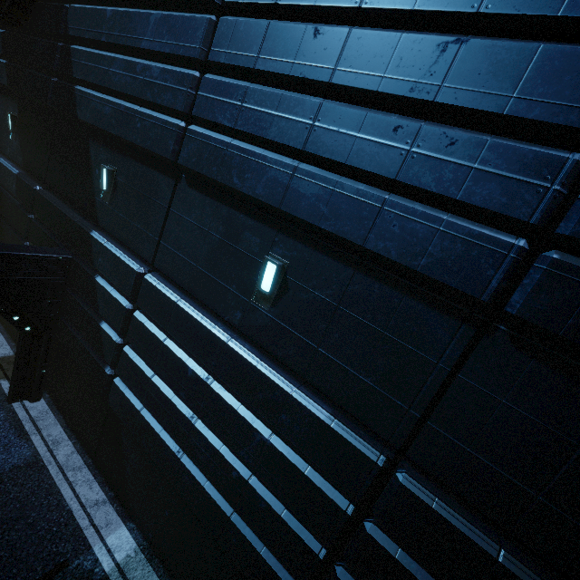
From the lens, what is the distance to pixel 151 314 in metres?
6.25

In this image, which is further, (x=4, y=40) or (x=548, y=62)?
(x=4, y=40)

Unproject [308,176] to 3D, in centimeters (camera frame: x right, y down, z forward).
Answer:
(28, -169, 431)

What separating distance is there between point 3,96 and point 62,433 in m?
12.2

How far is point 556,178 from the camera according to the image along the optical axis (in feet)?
9.60

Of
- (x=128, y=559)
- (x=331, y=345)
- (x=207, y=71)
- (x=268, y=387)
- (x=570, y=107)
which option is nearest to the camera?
(x=570, y=107)

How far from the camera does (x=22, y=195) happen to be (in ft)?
31.2

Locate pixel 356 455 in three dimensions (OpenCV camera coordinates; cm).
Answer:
(93, 230, 404)

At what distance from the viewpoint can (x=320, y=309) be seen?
177 inches

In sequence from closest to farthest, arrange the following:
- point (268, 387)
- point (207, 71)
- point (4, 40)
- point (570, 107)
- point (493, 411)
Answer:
point (570, 107) → point (493, 411) → point (268, 387) → point (207, 71) → point (4, 40)

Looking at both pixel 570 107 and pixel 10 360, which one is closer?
pixel 570 107

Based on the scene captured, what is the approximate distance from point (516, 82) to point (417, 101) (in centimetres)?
97

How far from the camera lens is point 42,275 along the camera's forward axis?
7.57 m

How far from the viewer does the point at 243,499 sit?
5090mm

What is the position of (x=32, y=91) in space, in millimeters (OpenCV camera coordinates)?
(-7960, -6141, 8953)

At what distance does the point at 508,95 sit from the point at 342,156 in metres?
1.88

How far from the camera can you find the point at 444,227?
3.43 metres

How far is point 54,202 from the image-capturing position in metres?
8.47

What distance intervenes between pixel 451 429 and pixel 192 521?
5670 mm

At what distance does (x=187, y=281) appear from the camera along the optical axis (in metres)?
5.98

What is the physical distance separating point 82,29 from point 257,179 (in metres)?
7.30

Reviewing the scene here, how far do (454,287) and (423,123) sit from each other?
203cm

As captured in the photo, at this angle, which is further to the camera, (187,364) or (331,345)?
(187,364)
